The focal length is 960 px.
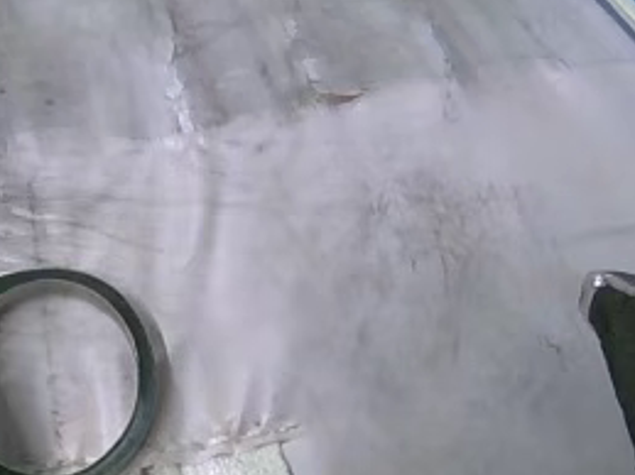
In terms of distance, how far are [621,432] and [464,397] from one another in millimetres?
15

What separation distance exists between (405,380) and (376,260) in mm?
15

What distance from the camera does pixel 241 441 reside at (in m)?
0.10

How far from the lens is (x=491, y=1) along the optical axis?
144 millimetres

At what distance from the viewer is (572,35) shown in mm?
139

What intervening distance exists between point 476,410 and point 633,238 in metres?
0.03

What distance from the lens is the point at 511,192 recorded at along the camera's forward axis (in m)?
0.12

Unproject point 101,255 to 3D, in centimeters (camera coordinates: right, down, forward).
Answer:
(-2.5, 0.2, 10.8)

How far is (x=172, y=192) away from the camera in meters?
0.11

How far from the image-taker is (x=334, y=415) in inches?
3.86

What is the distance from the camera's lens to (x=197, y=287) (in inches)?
4.15

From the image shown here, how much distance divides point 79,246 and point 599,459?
59mm

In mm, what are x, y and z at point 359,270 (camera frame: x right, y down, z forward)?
(4, 4, 109)

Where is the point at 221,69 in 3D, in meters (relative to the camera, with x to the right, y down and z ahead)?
(-0.013, -0.022, 0.127)

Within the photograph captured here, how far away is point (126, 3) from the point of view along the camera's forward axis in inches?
5.38

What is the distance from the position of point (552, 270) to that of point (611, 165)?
19 mm

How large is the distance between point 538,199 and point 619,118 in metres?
0.02

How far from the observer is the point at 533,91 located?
13.1 centimetres
